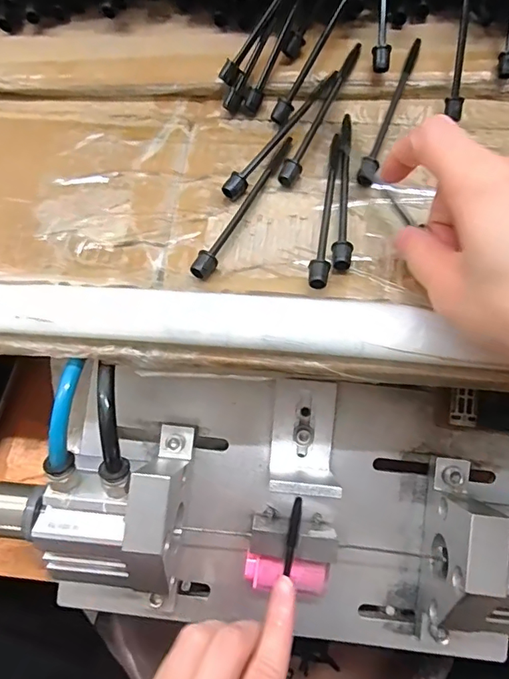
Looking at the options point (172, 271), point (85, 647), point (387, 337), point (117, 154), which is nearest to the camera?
point (387, 337)

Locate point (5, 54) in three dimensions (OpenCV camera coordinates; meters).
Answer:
(-0.156, -0.178, 0.309)

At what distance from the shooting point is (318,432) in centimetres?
29.0

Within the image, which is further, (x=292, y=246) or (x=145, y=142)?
(x=145, y=142)

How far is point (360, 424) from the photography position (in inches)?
11.62

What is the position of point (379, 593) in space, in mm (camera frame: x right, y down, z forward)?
(77, 157, 283)

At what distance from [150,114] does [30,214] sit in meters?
0.094

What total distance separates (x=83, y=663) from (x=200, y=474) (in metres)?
0.278

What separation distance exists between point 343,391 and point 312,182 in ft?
0.414

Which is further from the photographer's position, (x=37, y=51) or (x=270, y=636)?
(x=37, y=51)

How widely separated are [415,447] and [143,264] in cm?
19.6

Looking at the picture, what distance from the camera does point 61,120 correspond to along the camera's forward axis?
29.8 centimetres

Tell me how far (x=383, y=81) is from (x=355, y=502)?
25.4cm

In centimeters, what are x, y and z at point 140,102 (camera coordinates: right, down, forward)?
(-6.9, -14.4, 29.8)

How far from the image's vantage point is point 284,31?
27.4 cm

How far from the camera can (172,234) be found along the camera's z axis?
0.848 ft

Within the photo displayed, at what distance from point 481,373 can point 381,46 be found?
19.1 cm

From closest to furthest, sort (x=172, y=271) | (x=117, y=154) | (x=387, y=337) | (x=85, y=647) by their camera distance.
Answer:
(x=387, y=337) → (x=172, y=271) → (x=117, y=154) → (x=85, y=647)

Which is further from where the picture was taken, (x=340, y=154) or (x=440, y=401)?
(x=440, y=401)

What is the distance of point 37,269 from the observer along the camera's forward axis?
0.825 feet

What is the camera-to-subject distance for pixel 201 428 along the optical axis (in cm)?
29.9

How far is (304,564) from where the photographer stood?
0.867 feet

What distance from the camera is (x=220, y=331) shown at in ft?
0.720
